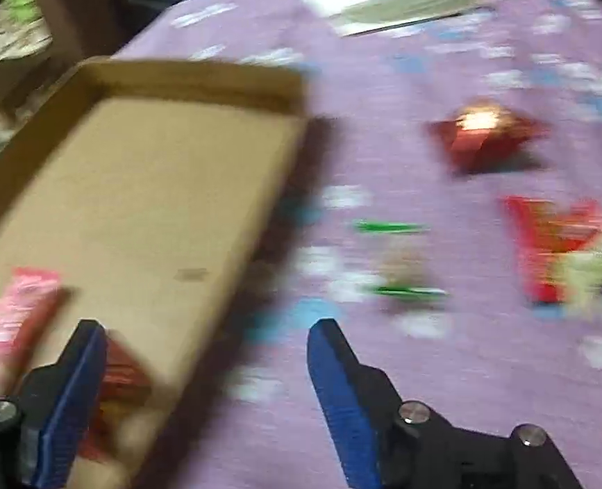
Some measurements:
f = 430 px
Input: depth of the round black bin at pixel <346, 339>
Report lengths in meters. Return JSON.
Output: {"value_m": null}
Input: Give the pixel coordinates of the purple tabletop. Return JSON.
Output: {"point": [455, 73]}
